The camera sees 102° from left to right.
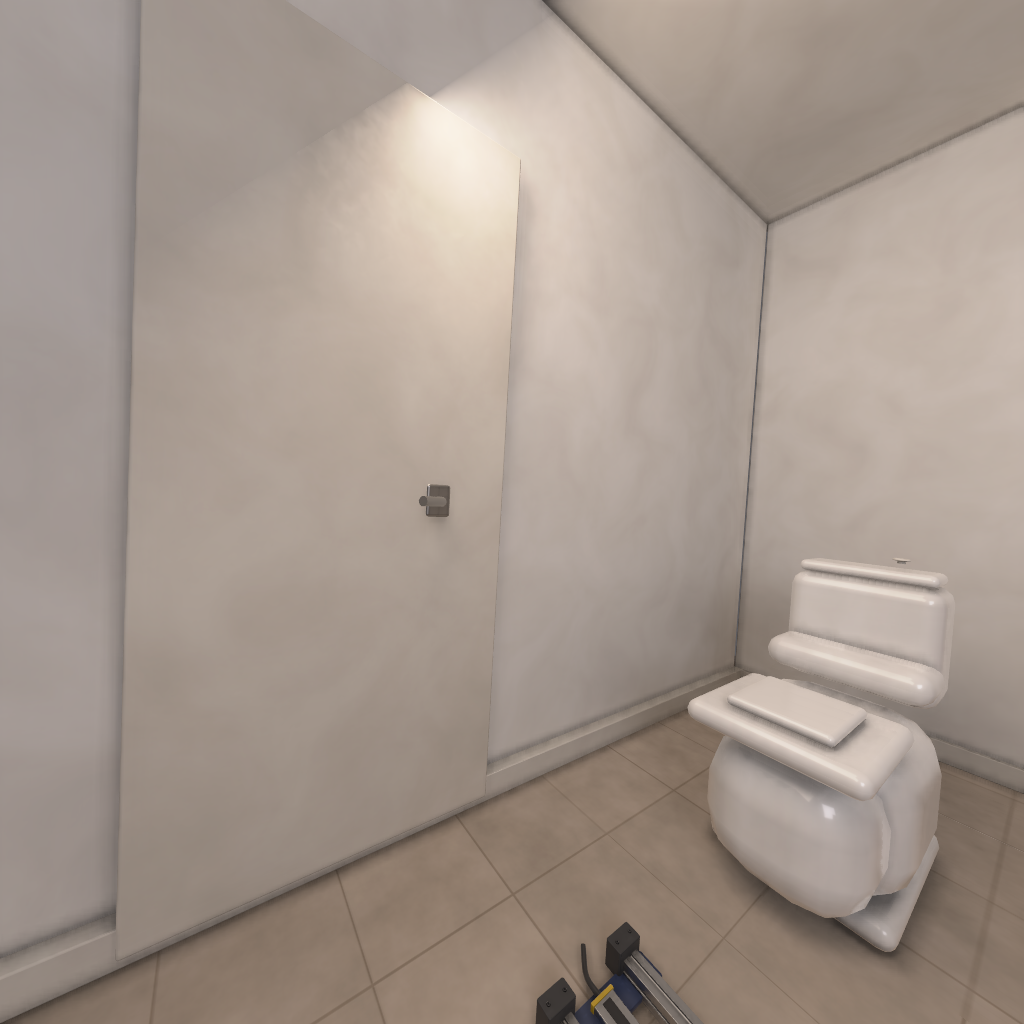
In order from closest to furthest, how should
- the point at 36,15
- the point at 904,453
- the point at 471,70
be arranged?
1. the point at 36,15
2. the point at 471,70
3. the point at 904,453

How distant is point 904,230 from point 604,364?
1.637m

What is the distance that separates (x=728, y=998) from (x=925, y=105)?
303.4 centimetres

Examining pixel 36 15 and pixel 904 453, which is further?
pixel 904 453

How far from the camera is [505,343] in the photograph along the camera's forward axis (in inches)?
51.39

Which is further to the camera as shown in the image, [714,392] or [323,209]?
[714,392]

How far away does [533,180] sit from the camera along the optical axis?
139.8 cm

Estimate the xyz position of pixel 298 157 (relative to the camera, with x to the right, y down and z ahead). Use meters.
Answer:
(-0.491, -0.816, 0.943)

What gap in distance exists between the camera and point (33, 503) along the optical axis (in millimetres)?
772

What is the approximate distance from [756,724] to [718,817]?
1.040ft

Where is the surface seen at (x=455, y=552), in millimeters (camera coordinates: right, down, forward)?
(-172, 123, 1244)

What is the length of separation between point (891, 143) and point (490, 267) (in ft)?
6.757

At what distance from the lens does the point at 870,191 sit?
6.594ft

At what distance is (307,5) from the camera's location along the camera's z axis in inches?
38.68

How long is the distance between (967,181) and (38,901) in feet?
12.234

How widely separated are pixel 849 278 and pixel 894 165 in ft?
1.623

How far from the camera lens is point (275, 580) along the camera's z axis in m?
0.966

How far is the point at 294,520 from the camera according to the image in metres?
0.982

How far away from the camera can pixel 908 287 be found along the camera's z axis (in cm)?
188.9

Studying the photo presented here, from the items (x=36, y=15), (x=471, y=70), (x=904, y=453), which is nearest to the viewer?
(x=36, y=15)

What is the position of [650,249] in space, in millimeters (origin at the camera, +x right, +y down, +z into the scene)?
(602, -1142, 1781)

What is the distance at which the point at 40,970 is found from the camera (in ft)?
2.555

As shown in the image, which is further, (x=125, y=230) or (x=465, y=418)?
(x=465, y=418)
